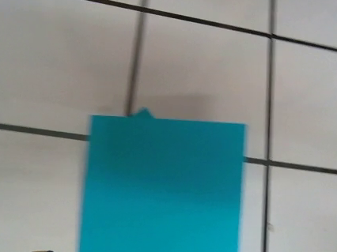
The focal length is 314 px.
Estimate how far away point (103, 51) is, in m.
0.212
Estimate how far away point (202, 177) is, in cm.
18.2
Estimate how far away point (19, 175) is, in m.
0.187
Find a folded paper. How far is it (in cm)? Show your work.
Location: (161, 199)
Edge pixels: (80, 225), (239, 226)
Apparent size = sqrt((239 - 80)**2 + (226 - 225)**2) = 159 px
Actual size ~ 9.4 cm
Distance from the camera = focal length * actual size / apparent size = 314 * 9.4 / 159 = 18.6 cm
